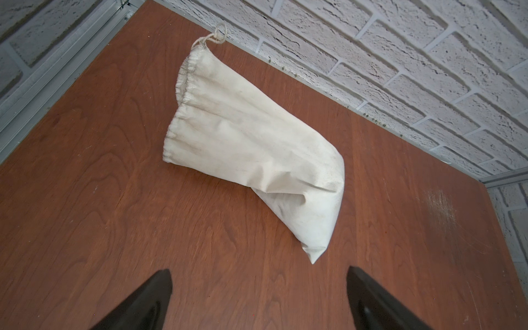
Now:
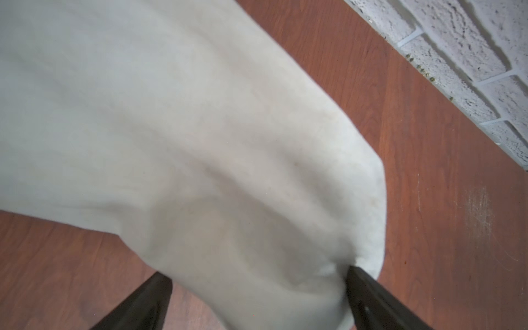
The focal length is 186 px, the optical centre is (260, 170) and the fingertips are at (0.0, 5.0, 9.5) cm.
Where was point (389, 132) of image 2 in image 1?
[358, 154]
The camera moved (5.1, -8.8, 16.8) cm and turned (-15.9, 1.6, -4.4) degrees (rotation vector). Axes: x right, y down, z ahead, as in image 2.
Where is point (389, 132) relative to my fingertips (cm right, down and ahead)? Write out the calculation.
Match in image 1: (358, 154)
Lens distortion: small
Without the rotation = (358, 154) rotated by (15.9, -1.6, 4.4) degrees = (360, 108)
Disparity in x = 360 − 389 = -29 px
Pixels from centre = 360 − 260 = 100 px
Depth = (focal length × move right − pixels from centre × move ahead) ÷ disparity = (186 × 5.1 − 100 × 16.8) ÷ (-29) = (948.6 − 1680) ÷ (-29) = -731.4 ÷ (-29) = 25.2 cm
Right of the camera ≈ 17.6 cm
Down from the camera ≈ -4.9 cm
From the fingertips = (right, down, depth) − fingertips = (17.6, -4.9, 25.2) − (0.0, 5.0, 9.5) = (17.6, -9.9, 15.7) cm
If I closed now, would that point be between the fingertips? no
